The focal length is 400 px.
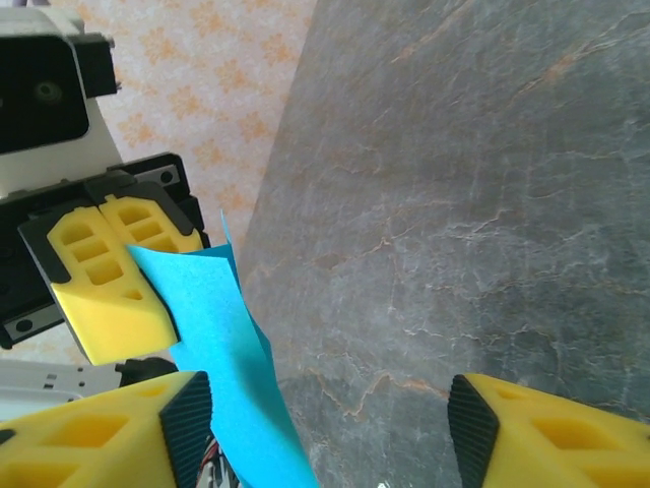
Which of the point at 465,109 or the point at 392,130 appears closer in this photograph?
the point at 465,109

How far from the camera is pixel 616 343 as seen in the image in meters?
0.138

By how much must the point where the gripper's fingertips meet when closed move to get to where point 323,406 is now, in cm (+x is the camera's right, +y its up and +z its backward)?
(-0.5, -9.7, -22.3)

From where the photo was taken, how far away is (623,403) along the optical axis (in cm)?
13.3

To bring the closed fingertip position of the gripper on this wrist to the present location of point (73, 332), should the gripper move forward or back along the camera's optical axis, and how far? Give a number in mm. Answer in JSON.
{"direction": "forward", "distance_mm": 40}

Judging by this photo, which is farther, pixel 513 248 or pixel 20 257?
pixel 513 248

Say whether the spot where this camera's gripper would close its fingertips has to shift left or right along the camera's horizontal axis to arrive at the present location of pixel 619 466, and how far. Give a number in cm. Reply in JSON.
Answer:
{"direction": "right", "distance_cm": 4.2}

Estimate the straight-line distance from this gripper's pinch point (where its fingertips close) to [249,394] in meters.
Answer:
0.035

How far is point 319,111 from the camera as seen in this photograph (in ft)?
1.651

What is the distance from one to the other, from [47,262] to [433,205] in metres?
0.201

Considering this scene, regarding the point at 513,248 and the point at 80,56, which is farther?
the point at 513,248

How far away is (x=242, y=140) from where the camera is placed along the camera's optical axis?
2.361 feet

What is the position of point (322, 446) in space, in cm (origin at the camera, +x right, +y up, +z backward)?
(-0.5, -15.8, -30.3)

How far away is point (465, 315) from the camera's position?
20.5cm

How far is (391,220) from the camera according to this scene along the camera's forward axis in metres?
0.290

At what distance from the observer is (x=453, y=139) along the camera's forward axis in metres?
0.247

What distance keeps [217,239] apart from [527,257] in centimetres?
63.9

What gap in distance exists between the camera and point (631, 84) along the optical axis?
155mm

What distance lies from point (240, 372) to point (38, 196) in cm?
11.4

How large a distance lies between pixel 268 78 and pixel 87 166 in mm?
591

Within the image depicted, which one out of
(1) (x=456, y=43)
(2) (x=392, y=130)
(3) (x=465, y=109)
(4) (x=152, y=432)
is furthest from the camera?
(2) (x=392, y=130)

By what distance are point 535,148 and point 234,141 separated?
1.991 feet

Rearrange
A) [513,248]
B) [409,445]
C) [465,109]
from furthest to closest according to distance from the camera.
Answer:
[465,109] → [409,445] → [513,248]

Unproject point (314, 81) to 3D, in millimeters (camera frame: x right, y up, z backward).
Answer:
(-21, 222, -553)

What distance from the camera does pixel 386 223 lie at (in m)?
0.295

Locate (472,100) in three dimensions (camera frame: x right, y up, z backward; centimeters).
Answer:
(8.7, 8.5, -23.9)

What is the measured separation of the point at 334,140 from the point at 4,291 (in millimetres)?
329
